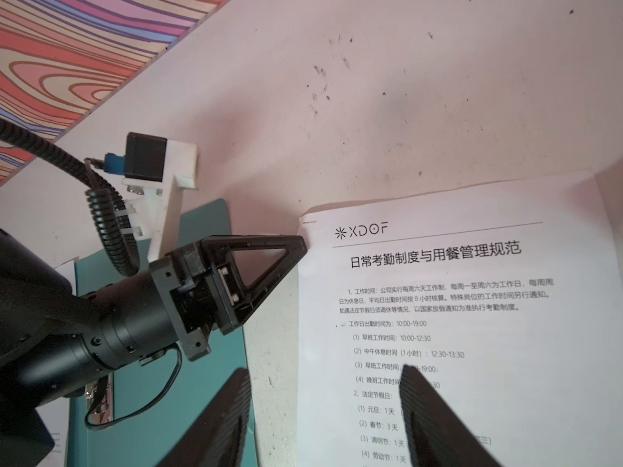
Depth to the spot at (x=104, y=394), please. [cm]
approx. 32.3 centimeters

Let me know the depth of the spot at (x=334, y=380). [cm]
approx. 21.3 centimeters

camera to the spot at (x=327, y=318) longer than camera to the spot at (x=513, y=244)? Write 1 for yes and 0 for no.
1

what's the real distance the spot at (x=334, y=380) to the spot at (x=615, y=50)
[cm]
approx. 29.0 centimeters

What's the depth of the spot at (x=60, y=378) in this frame? [cm]
approx. 17.2 centimeters

Roughly how far is the spot at (x=104, y=394) from the spot at (x=513, y=244) in the actual scene? [cm]
approx. 44.8 centimeters

distance camera the spot at (x=599, y=227)
[cm]
approx. 15.5 centimeters

What's the depth of the spot at (x=615, y=50) in this frame? [cm]
approx. 16.2 centimeters

